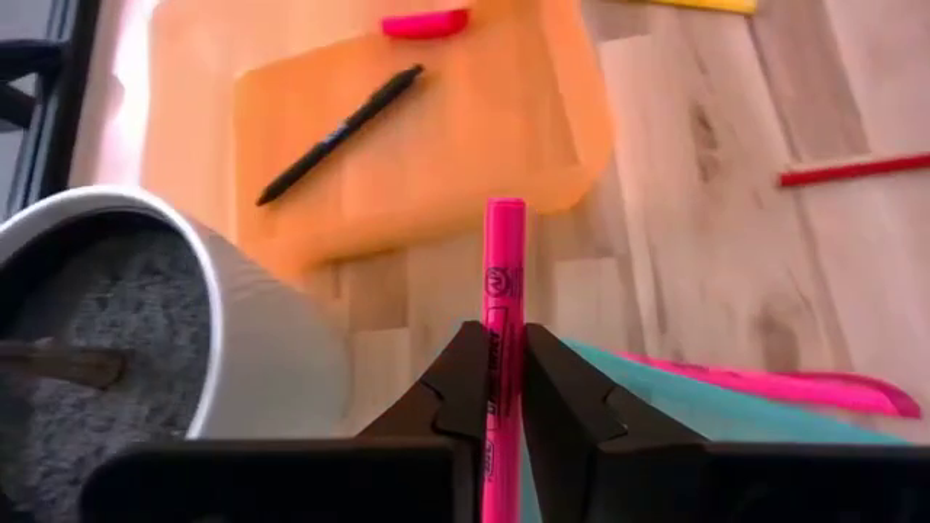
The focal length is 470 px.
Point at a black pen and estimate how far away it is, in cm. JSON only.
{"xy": [340, 134], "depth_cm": 31.3}
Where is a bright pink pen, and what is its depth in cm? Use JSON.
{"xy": [502, 314], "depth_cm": 9.8}
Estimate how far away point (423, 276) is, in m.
0.284
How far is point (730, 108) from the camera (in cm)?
27.1
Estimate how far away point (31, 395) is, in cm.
18.1
